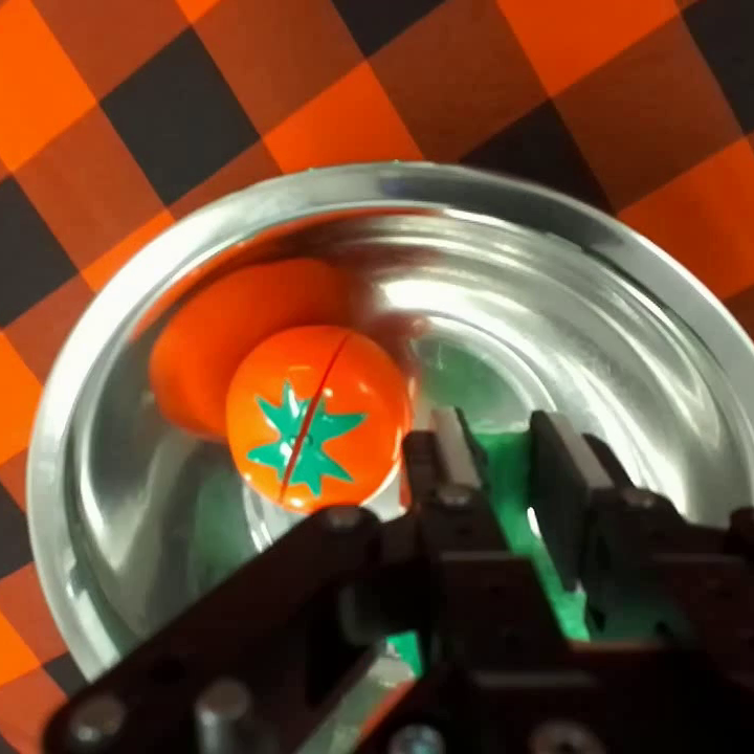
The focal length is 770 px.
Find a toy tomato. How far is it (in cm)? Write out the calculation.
Location: (319, 394)
Edges: (226, 427), (410, 409)
Span in pixels = √((410 − 226)² + (427 − 409)²) = 185 px
True span ≈ 5.5 cm
Depth = focal length × true span / span in pixels = 770 × 5.5 / 185 = 22.9 cm
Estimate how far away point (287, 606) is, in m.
0.100
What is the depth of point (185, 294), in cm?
21.1
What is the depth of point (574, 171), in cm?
23.2
